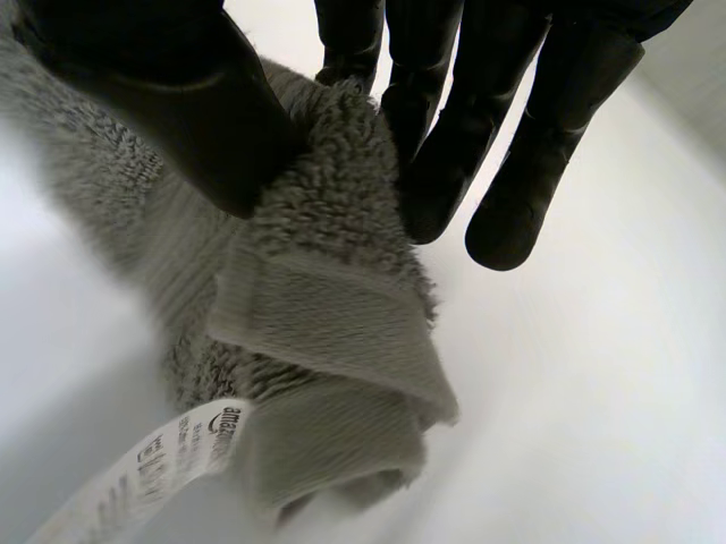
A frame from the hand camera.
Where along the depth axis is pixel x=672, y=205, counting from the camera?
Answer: roughly 43.2 cm
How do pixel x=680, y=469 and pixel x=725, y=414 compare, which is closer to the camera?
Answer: pixel x=680, y=469
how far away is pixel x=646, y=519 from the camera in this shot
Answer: roughly 23.8 cm
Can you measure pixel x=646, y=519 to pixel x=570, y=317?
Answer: roughly 11.5 cm
